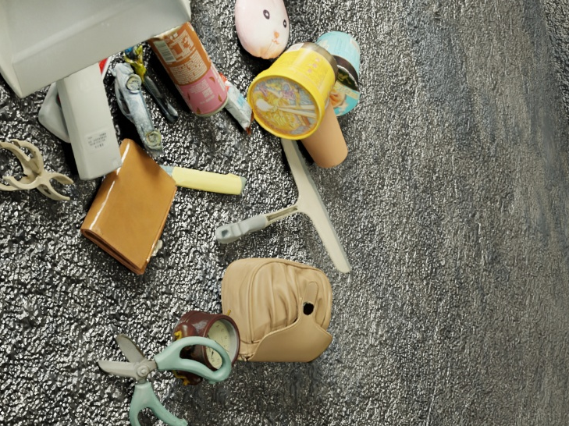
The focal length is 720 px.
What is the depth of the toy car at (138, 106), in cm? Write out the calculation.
Edges: (120, 62), (154, 157)
True size parallel to the image plane: about 12.1 cm
Size in pixels = sqrt((154 - 120)^2 + (157 - 62)^2) = 101 px
Distance = focal length * true size / size in pixels = 720 * 12.1 / 101 = 86.3 cm
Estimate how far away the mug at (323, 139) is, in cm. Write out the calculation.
Edges: (326, 103), (345, 158)
True size parallel to the image plane: about 9.5 cm
Size in pixels = sqrt((345 - 326)^2 + (158 - 103)^2) = 58 px
Distance = focal length * true size / size in pixels = 720 * 9.5 / 58 = 117.9 cm
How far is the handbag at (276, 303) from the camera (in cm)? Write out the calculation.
Edges: (221, 308), (331, 308)
True size parallel to the image plane: about 15.8 cm
Size in pixels = 331 - 221 = 110 px
Distance = focal length * true size / size in pixels = 720 * 15.8 / 110 = 103.4 cm
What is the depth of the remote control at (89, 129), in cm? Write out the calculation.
Edges: (76, 71), (103, 176)
True size parallel to the image plane: about 12.0 cm
Size in pixels = sqrt((103 - 76)^2 + (176 - 71)^2) = 108 px
Distance = focal length * true size / size in pixels = 720 * 12.0 / 108 = 80.0 cm
